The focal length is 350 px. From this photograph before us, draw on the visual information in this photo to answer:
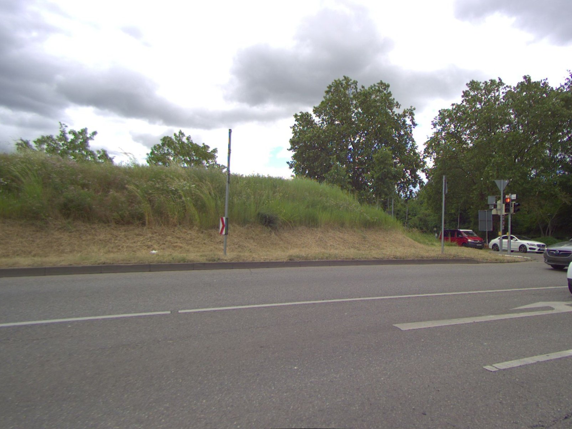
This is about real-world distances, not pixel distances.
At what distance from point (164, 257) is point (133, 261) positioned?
77 cm

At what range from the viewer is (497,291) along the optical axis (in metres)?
6.98

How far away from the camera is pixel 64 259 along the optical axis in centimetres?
813

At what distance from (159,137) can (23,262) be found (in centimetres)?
2646

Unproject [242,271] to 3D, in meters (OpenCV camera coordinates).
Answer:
(-1.04, 1.32, 8.58)

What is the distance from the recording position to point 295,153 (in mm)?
36293

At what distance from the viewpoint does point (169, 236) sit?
1172cm

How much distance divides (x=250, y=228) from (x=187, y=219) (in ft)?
7.60

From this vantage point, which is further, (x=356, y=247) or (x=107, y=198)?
(x=356, y=247)

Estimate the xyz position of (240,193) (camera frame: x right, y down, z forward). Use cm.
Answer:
(-185, -81, 1457)

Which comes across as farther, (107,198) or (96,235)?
(107,198)

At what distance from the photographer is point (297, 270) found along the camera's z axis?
8958 millimetres

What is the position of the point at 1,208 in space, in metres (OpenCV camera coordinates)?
(-7.85, -0.16, 10.33)

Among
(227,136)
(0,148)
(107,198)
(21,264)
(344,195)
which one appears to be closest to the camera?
(21,264)

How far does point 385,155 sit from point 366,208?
4.44 m

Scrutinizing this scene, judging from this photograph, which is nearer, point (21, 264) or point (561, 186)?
point (21, 264)

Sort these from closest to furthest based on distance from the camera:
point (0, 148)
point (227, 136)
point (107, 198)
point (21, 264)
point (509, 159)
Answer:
1. point (21, 264)
2. point (227, 136)
3. point (107, 198)
4. point (0, 148)
5. point (509, 159)

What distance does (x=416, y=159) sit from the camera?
3635 centimetres

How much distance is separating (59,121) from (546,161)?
1874 inches

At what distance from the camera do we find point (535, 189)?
42.3 metres

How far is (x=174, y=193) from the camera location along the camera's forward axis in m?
13.1

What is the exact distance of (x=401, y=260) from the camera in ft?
38.6

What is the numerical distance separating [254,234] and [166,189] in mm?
3577
